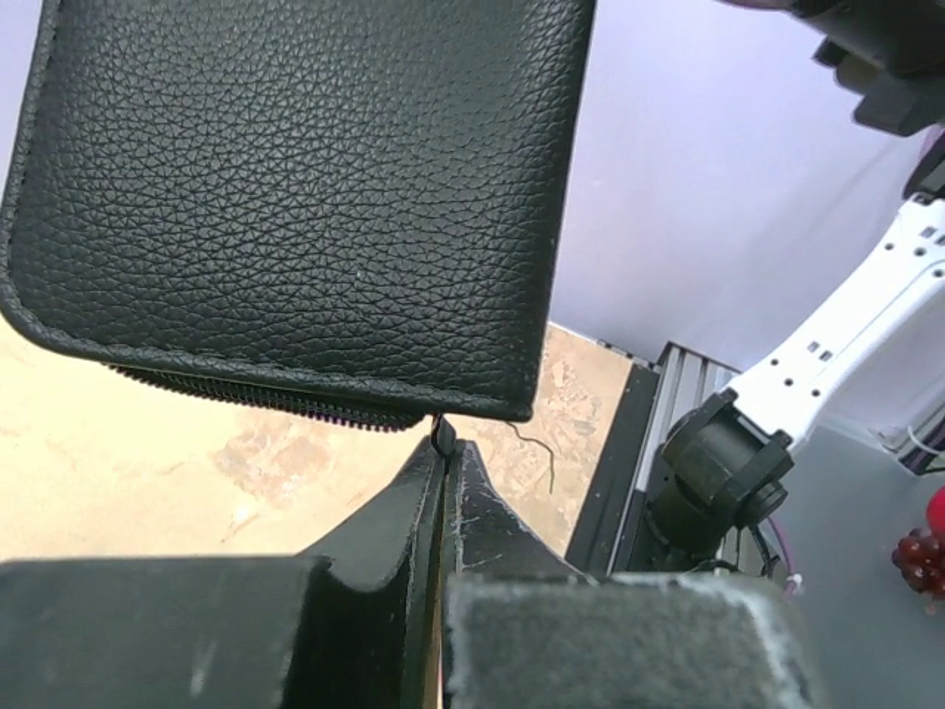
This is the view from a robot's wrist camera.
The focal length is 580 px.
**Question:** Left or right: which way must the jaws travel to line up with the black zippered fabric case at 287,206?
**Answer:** left

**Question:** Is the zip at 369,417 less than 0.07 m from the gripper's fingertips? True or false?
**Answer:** True

